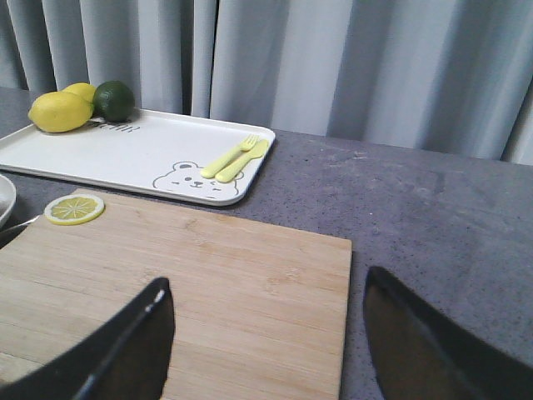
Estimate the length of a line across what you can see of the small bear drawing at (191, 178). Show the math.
Physical size ~ 10.3 cm
Endpoints: (166, 173), (237, 188)
Apparent size = sqrt((237 - 166)**2 + (188 - 173)**2) = 73 px
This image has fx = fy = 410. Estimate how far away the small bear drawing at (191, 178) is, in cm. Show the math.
Depth = focal length * physical size / apparent size = 410 * 10.3 / 73 = 57.8 cm
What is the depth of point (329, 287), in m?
0.369
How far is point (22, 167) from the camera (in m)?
0.532
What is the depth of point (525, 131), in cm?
68.4
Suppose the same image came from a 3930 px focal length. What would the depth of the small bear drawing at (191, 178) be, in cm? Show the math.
Depth = focal length * physical size / apparent size = 3930 * 10.3 / 73 = 554.5 cm
